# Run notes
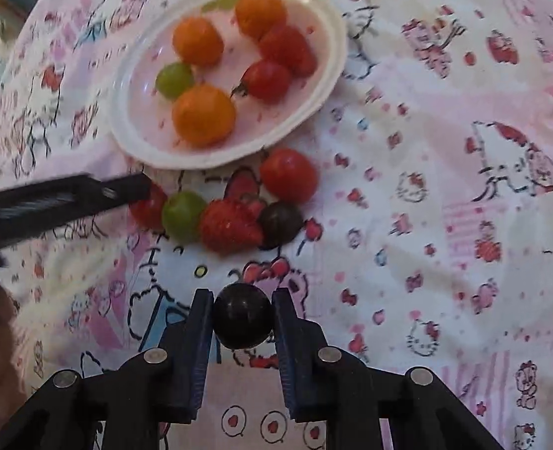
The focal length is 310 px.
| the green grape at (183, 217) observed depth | 175 mm |
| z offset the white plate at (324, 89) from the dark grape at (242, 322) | 66 mm |
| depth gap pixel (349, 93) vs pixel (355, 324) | 33 mm |
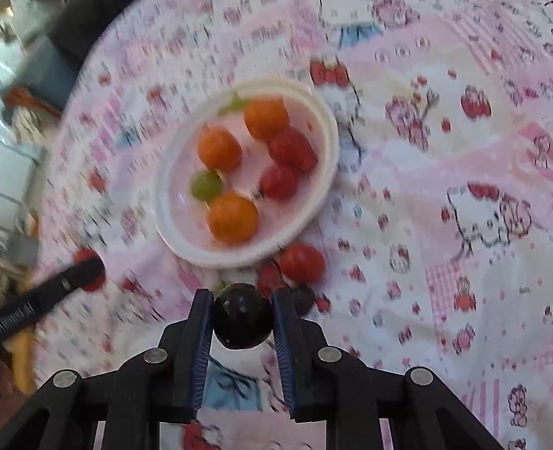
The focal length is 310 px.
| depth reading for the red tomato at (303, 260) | 214 mm |
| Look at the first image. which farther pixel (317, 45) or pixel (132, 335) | pixel (317, 45) |
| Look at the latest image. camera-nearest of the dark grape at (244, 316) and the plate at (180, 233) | the dark grape |
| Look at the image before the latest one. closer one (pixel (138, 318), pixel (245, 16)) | pixel (138, 318) |
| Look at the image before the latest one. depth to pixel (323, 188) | 178 mm |
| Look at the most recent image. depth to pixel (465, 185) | 186 mm |
